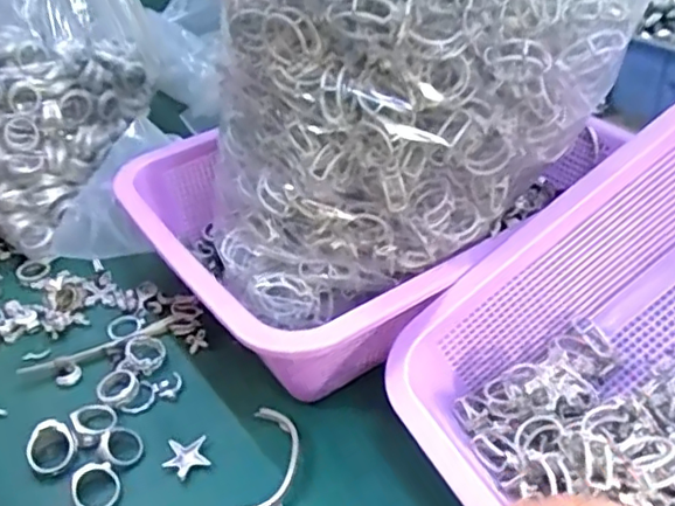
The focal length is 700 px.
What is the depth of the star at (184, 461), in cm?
36.7
